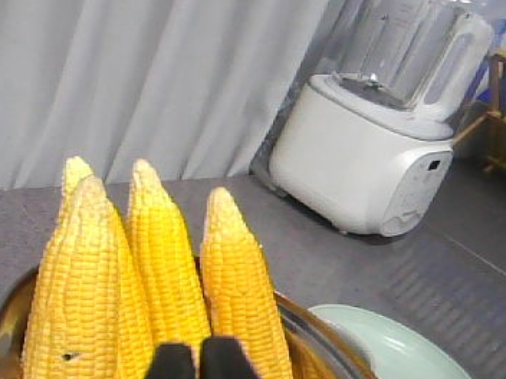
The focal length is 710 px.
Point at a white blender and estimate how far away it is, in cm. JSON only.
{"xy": [362, 154], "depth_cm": 92.7}
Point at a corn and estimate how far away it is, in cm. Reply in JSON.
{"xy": [235, 272], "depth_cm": 35.7}
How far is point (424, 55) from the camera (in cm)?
95.7
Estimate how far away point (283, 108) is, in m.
1.01
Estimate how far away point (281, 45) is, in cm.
95.2
